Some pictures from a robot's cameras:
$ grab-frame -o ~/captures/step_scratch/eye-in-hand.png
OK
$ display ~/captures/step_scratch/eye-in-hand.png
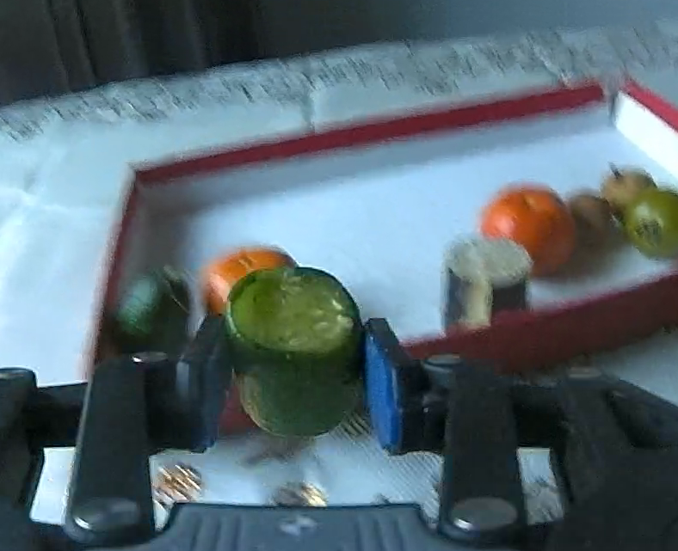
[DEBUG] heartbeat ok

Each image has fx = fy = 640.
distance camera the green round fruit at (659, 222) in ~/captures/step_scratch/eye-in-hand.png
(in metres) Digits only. 0.264
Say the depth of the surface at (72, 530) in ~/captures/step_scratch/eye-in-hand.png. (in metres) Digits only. 0.062
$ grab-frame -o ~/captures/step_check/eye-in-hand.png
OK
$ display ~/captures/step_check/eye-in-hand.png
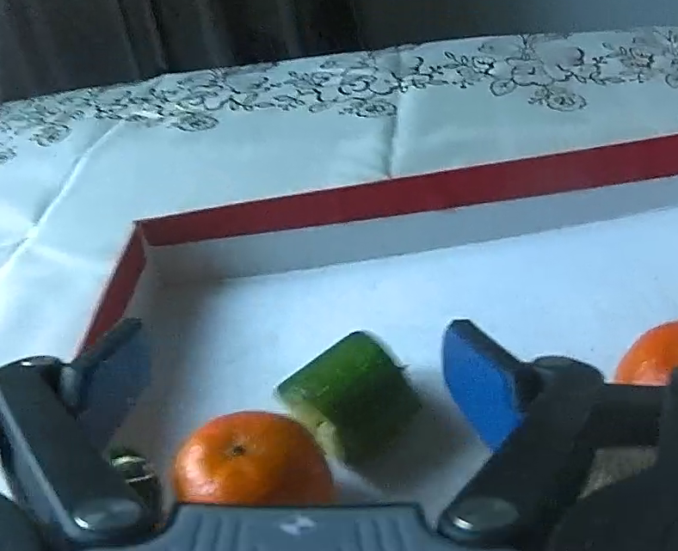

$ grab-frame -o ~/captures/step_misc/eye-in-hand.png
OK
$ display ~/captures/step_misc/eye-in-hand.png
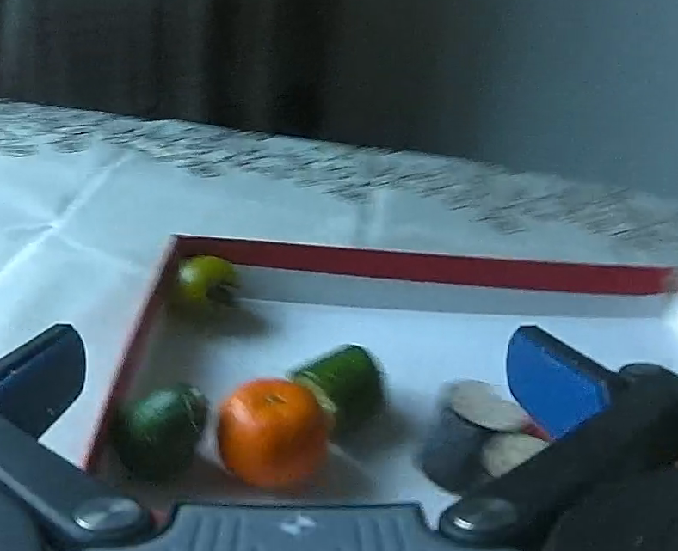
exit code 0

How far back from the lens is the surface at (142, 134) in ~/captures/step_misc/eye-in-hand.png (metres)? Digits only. 0.544
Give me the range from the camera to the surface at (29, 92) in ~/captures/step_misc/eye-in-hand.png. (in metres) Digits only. 0.680
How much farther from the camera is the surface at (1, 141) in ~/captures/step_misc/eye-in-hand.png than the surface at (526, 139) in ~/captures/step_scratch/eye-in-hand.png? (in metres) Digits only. 0.097
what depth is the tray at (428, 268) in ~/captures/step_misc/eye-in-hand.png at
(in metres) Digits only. 0.355
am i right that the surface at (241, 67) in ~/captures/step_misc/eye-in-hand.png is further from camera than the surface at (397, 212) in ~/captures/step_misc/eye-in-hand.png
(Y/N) Y
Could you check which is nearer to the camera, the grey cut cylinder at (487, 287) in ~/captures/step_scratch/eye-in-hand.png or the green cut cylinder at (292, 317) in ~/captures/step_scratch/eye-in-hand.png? green cut cylinder
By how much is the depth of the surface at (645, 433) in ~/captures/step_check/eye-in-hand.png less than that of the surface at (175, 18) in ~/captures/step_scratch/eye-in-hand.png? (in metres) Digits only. 1.017
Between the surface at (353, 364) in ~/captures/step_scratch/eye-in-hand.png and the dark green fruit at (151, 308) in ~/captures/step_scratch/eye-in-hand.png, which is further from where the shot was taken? dark green fruit at (151, 308) in ~/captures/step_scratch/eye-in-hand.png
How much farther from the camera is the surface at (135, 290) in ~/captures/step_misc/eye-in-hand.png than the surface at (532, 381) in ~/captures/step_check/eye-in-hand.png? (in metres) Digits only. 0.235
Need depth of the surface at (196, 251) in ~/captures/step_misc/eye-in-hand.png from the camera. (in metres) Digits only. 0.341
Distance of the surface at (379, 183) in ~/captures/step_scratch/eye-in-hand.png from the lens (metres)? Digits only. 0.371
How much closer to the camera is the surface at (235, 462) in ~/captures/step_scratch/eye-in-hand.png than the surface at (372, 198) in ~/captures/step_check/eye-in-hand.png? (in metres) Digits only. 0.044
